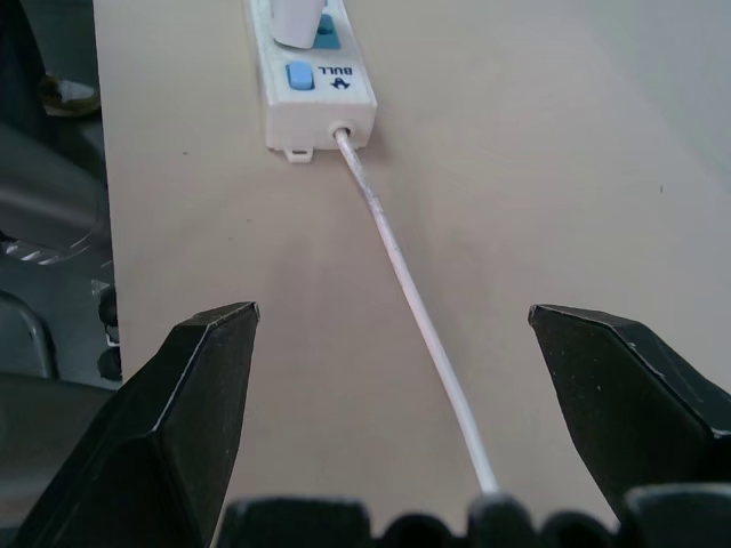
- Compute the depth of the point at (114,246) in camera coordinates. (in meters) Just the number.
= 0.206
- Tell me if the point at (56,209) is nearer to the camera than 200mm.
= No.
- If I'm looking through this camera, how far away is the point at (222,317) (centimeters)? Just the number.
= 7.9
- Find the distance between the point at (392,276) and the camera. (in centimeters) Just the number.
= 22.5
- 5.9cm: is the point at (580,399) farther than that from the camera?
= Yes.
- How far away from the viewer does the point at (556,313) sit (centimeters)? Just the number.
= 9.0
